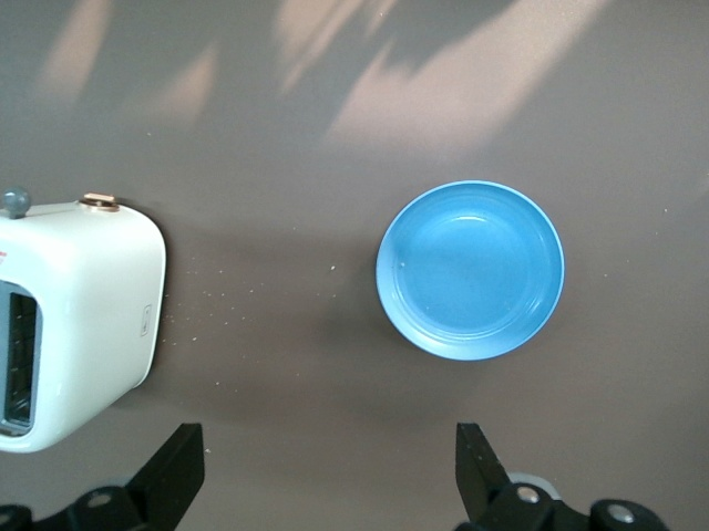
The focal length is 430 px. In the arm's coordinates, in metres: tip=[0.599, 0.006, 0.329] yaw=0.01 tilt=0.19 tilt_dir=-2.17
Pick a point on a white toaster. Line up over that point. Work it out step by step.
White toaster: pixel (82, 262)
Going straight down, the gripper lands at: (379, 257)
Gap right in the image: about -0.253 m
Gap up in the image: about 0.021 m
Image right, in the arm's axes = (cos(yaw), sin(yaw)) = (cos(0.01), sin(0.01)) = (1.000, 0.010)
Image up, in the arm's axes = (-sin(yaw), cos(yaw)) = (-0.010, 1.000)
Move = gap right * image right + gap up * image up = -0.253 * (1.000, 0.010) + 0.021 * (-0.010, 1.000) = (-0.253, 0.018) m
New position = tip + move = (0.599, 0.006) + (-0.253, 0.018) = (0.346, 0.024) m
Distance to move = sqrt((-0.253)^2 + 0.018^2) = 0.254 m
Lined up to begin with (within 0.02 m)? 0.254 >= 0.02, so no
